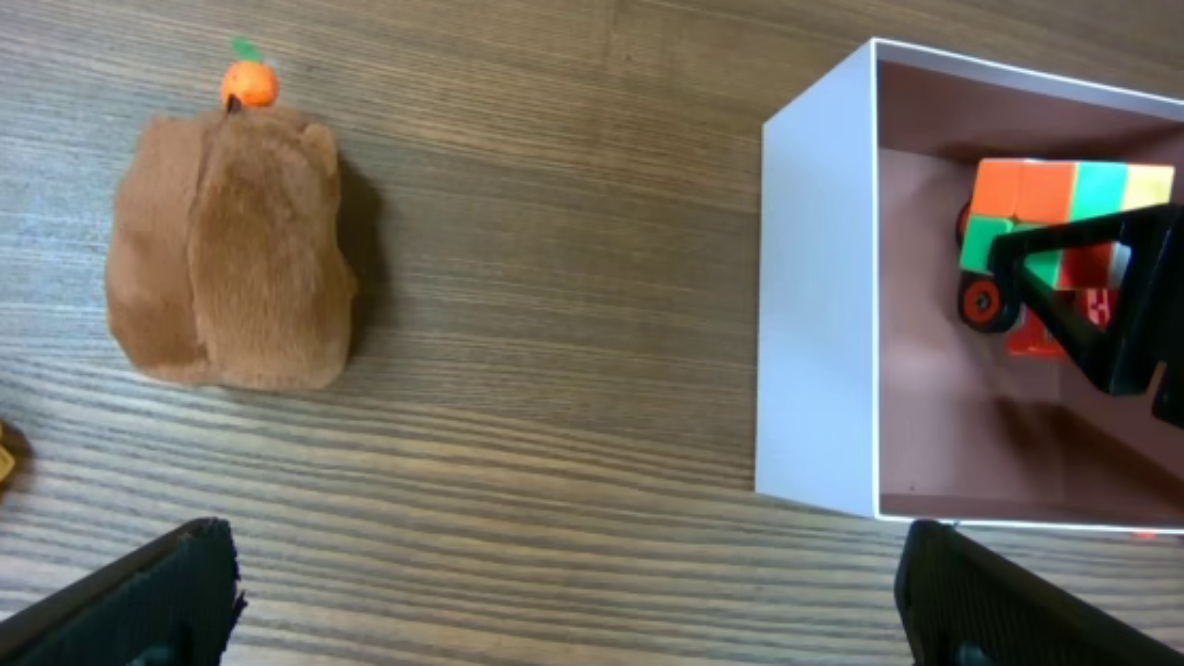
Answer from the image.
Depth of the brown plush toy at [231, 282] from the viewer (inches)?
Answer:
Around 8.6 inches.
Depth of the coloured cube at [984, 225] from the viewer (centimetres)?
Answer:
It's 32.1 centimetres away.
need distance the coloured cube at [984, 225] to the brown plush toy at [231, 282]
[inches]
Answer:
That's roughly 12.6 inches.
